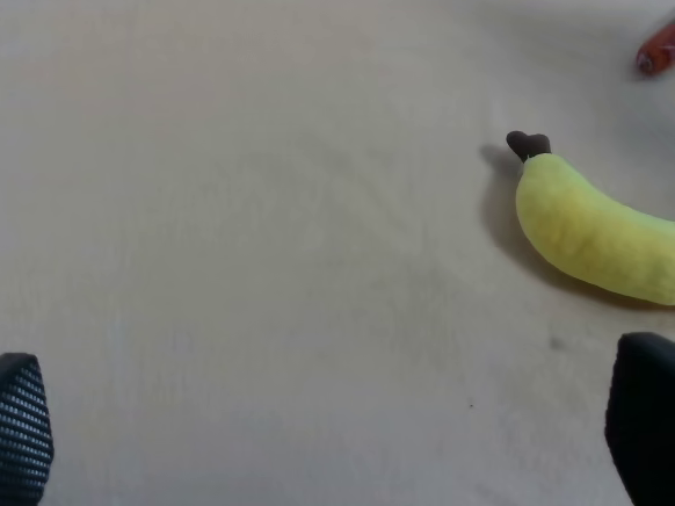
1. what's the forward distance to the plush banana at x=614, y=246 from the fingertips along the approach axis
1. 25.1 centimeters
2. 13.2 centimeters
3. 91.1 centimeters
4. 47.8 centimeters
1
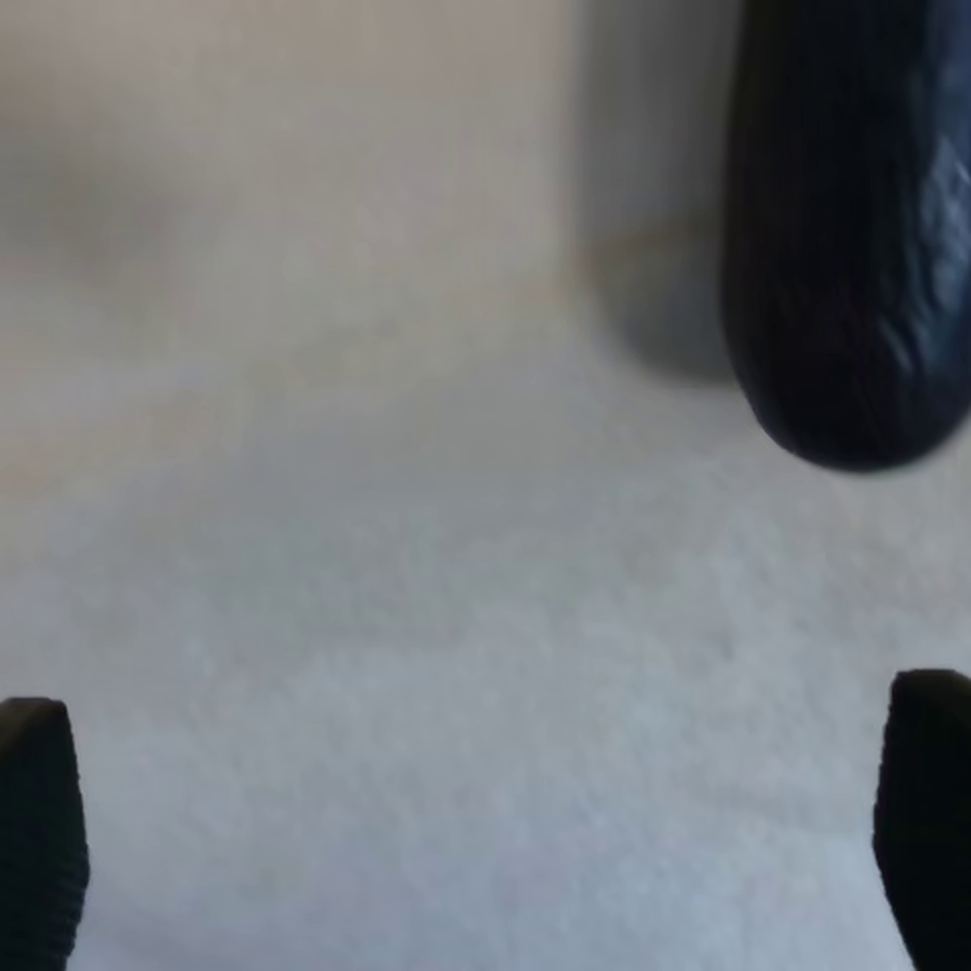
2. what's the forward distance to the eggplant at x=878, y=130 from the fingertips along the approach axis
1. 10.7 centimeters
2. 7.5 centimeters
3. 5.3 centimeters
2
